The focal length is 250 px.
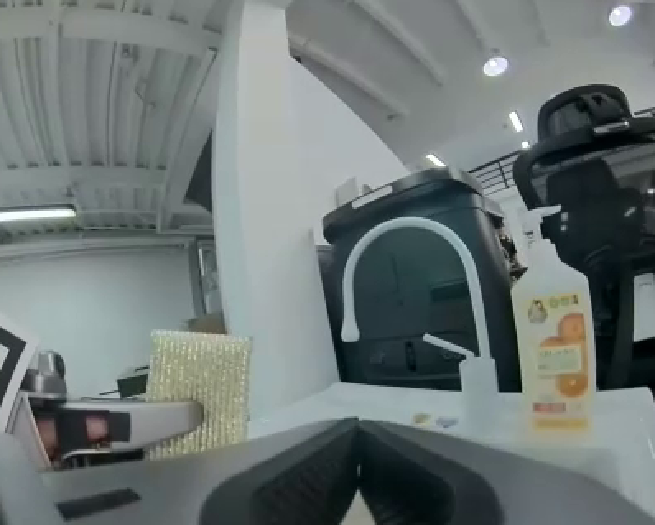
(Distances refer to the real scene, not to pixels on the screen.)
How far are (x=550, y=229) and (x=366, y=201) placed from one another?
51.1 centimetres

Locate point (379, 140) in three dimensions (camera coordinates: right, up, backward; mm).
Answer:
(622, 1579, -3050)

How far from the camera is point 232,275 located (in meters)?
0.722

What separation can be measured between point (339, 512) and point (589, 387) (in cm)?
31.9

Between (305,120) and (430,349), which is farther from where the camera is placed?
(305,120)

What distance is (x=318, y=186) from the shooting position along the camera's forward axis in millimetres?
2084

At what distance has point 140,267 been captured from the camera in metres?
3.100

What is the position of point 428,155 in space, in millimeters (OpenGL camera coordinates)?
(2292, 2589, -5428)

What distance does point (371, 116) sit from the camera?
5.001m

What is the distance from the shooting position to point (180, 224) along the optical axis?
11.164ft

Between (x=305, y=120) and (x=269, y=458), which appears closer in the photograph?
(x=269, y=458)

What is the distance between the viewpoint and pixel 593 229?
42.4 centimetres

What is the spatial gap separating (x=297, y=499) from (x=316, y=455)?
16 millimetres

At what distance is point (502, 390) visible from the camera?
468 mm

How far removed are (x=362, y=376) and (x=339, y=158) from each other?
2.152 metres

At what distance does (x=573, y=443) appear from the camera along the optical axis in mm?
165

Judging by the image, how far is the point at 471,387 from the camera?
295 mm

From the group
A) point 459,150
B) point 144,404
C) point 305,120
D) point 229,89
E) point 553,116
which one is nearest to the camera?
point 144,404

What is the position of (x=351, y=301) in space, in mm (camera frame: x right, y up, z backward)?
(38, -64, -397)

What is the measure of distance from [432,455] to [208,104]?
7.320 ft

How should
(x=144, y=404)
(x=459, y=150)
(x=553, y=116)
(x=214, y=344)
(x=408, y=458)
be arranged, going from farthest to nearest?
(x=459, y=150) → (x=553, y=116) → (x=214, y=344) → (x=144, y=404) → (x=408, y=458)

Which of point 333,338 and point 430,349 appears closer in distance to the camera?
point 430,349

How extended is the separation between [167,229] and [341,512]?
4043 mm
